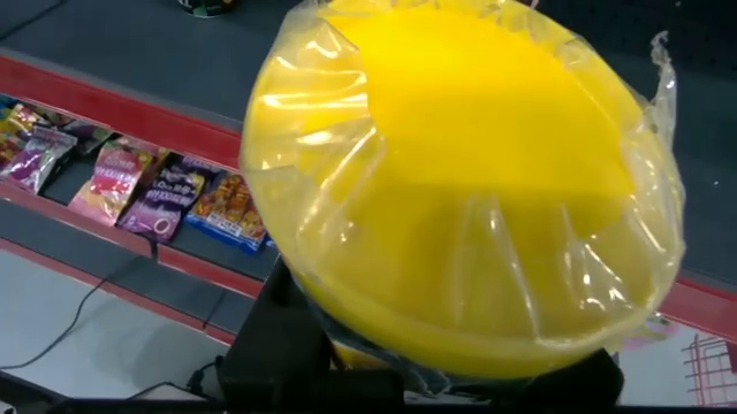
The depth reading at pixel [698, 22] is 17.3 in.
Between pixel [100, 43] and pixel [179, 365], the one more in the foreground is pixel [100, 43].
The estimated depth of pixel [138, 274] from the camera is 42.7 in.
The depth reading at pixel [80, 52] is 15.0 in.
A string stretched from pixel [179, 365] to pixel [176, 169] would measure 23.2 in.
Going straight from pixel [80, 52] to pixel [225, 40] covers 5.6 in.
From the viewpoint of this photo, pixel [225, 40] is 15.9 in away.
